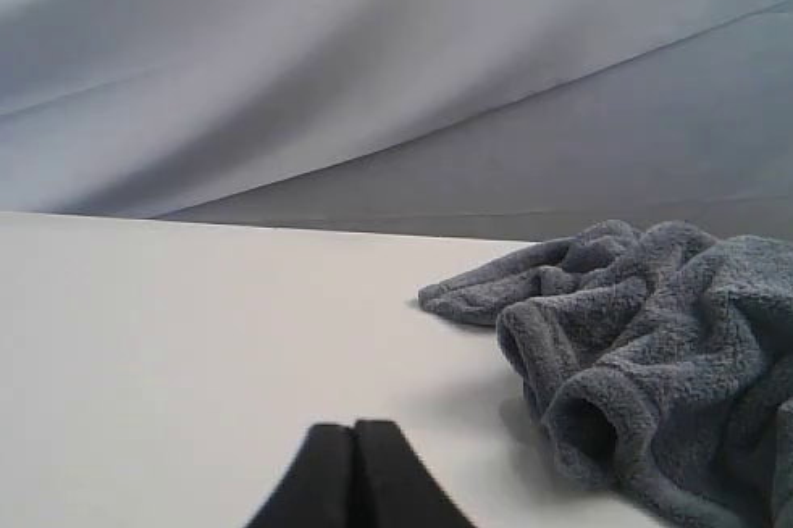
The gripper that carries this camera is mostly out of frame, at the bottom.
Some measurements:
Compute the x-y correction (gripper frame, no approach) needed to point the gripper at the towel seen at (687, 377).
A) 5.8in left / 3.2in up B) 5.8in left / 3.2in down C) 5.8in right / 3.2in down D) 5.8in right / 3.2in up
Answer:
C
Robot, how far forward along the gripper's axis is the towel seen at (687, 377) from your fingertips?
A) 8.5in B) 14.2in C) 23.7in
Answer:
A
